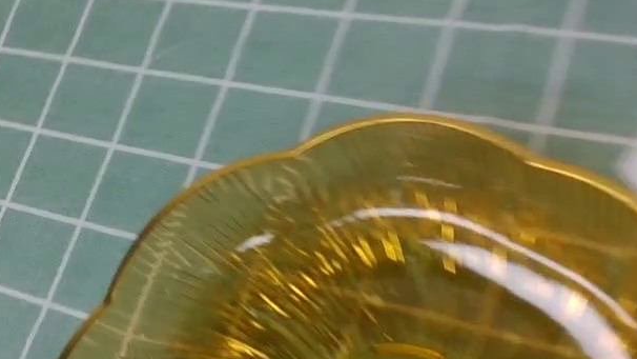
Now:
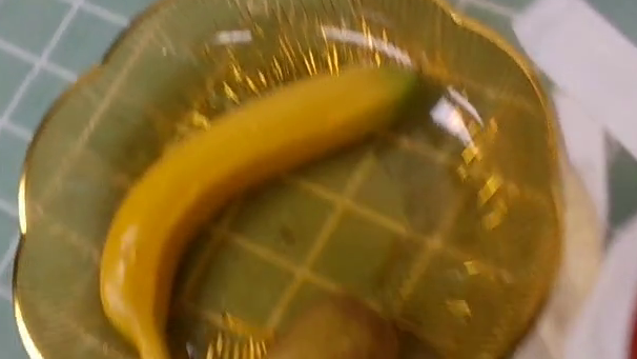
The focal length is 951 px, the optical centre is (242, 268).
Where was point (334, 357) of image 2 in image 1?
out of view
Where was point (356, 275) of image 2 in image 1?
out of view
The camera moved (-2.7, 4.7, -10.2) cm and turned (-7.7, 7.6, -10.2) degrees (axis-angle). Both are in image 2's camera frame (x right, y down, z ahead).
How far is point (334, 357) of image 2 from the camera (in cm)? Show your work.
In image 1: out of view, so can't triangulate
Estimated depth ≈ 37.1 cm
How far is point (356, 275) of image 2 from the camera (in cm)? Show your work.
In image 1: out of view, so can't triangulate
Estimated depth ≈ 41.4 cm
